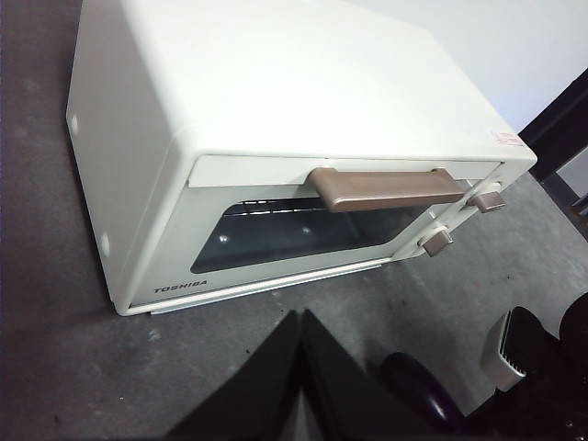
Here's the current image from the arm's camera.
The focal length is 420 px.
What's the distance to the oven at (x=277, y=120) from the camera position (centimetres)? Approximately 23.2 centimetres.
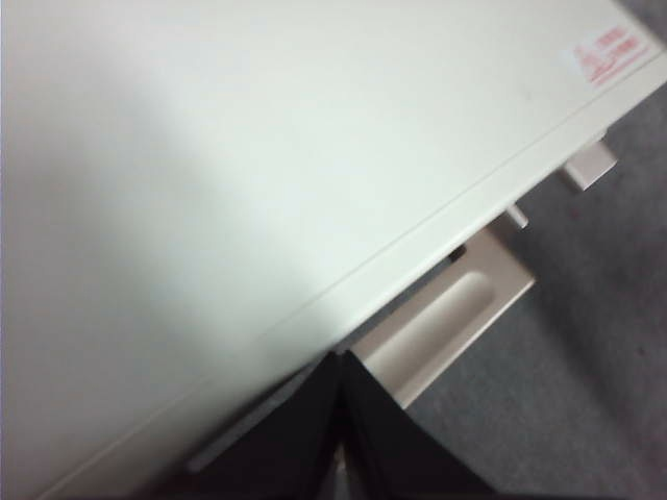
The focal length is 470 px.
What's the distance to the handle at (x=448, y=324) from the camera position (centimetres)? Approximately 15.0 centimetres.
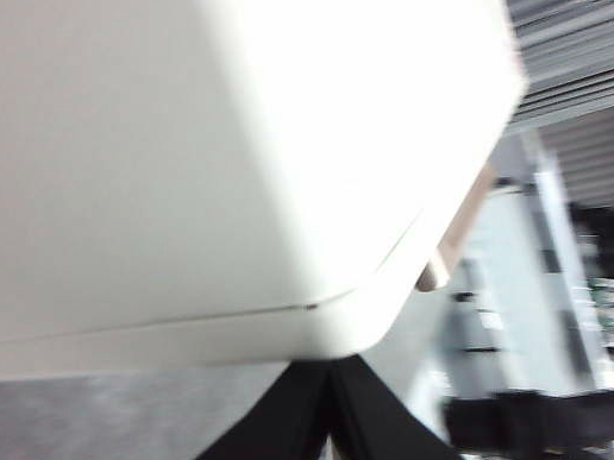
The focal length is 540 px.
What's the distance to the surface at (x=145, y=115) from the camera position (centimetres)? Approximately 9.2 centimetres.
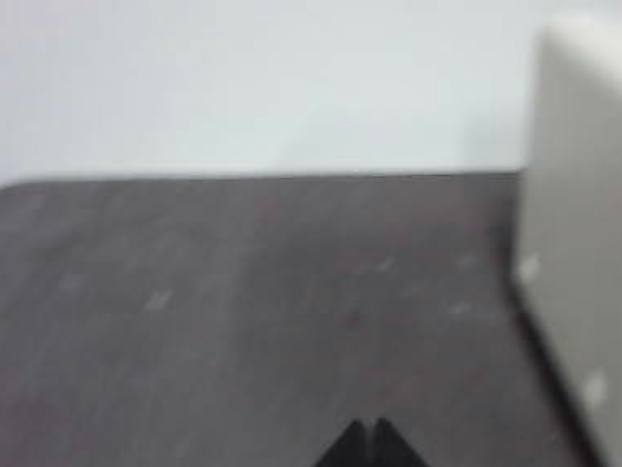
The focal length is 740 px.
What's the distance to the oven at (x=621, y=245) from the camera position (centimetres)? Approximately 31.0 centimetres.
